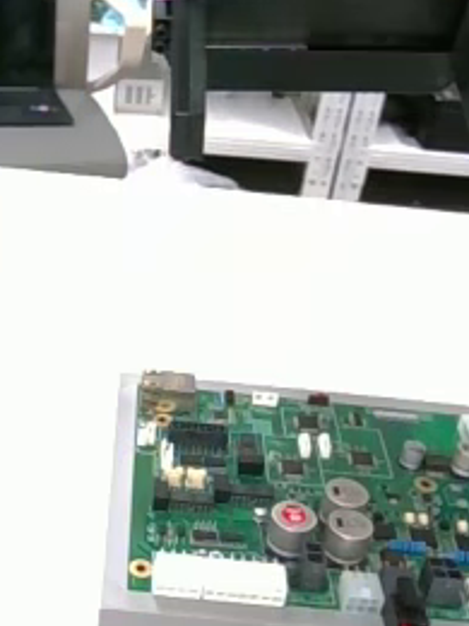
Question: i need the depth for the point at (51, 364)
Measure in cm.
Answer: roughly 74.6cm

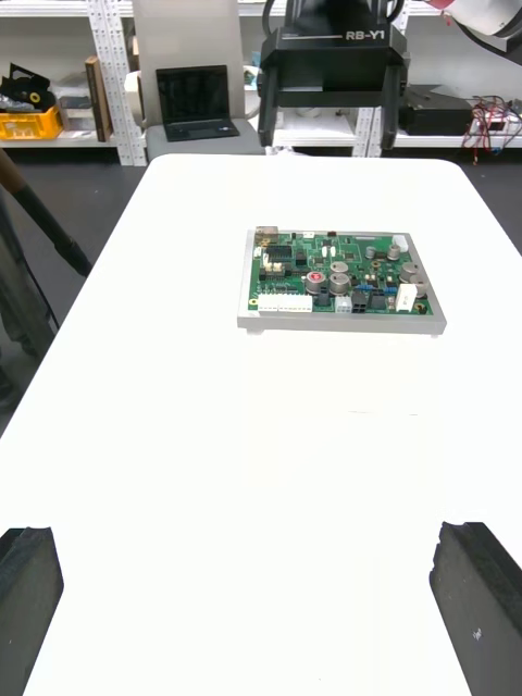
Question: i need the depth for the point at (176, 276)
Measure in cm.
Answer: roughly 70.2cm

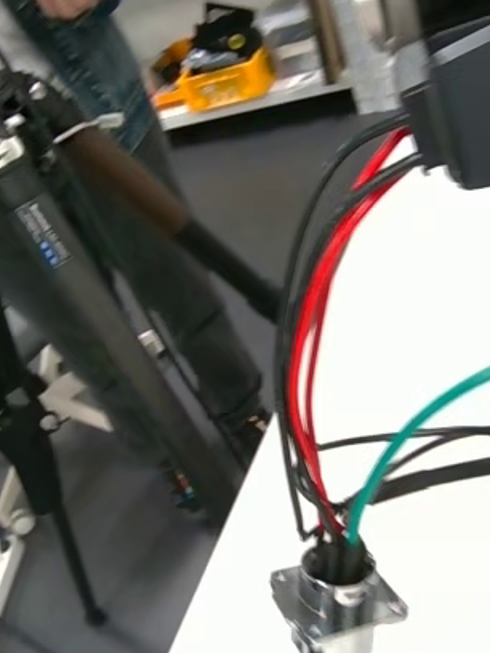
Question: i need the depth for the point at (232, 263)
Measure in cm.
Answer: roughly 87.4cm

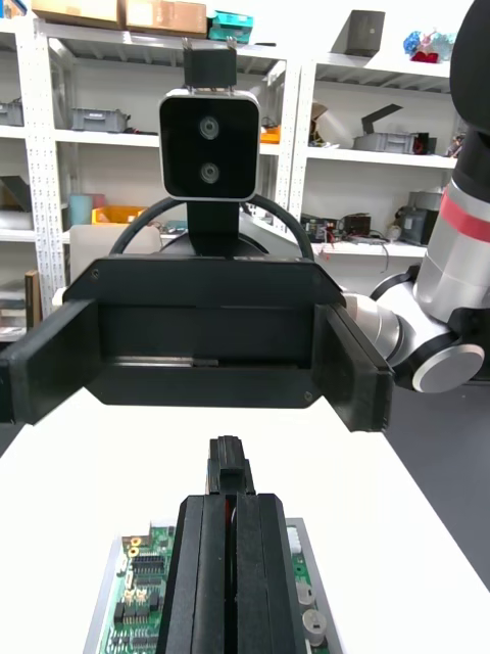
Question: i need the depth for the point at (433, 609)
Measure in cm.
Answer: roughly 49.2cm

